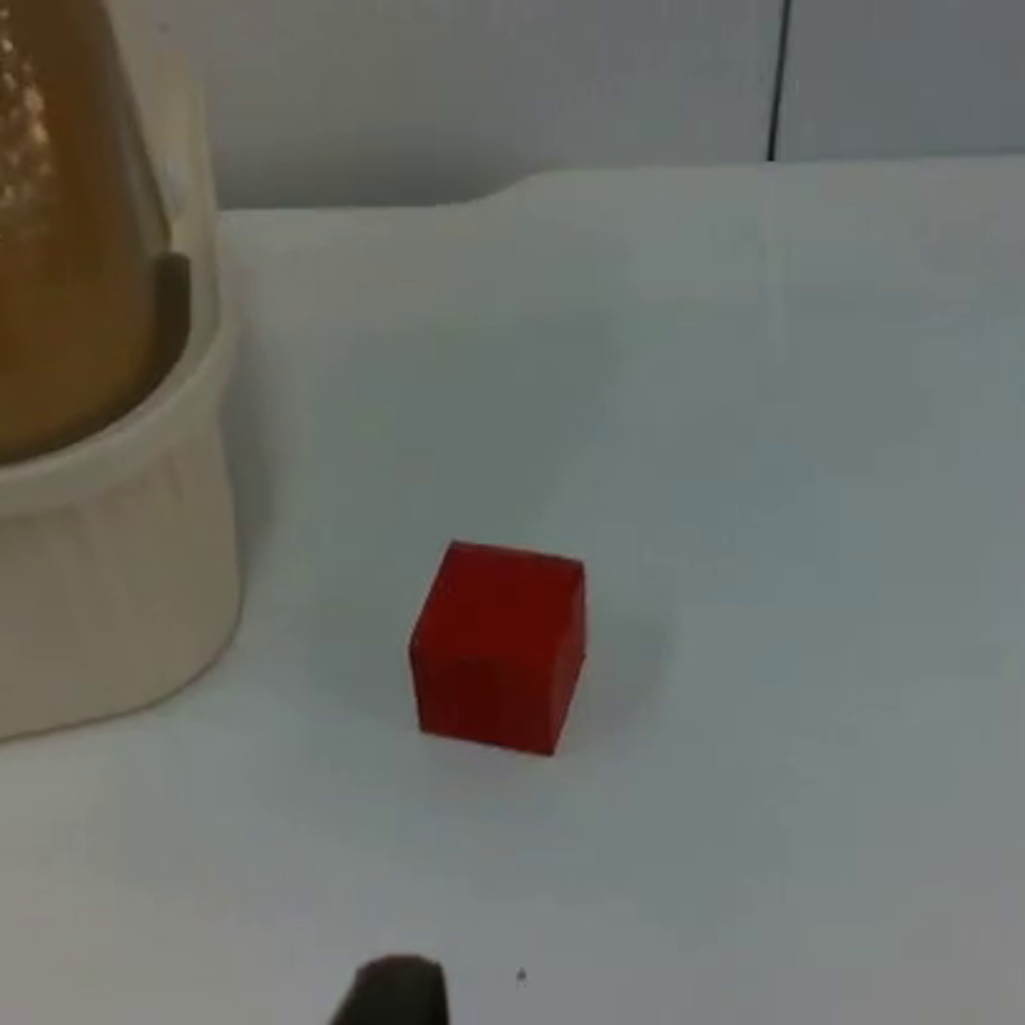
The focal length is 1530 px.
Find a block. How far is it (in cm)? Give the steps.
Pixel: (497, 648)
Edges: (479, 741), (516, 551)
Apparent size = √((516 - 479)² + (741 - 551)²) = 194 px
Physical size ≈ 6.8 cm
Distance = focal length × physical size / apparent size = 1530 × 6.8 / 194 = 53.6 cm
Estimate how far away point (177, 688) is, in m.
0.560
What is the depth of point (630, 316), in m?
0.699
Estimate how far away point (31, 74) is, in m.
0.448
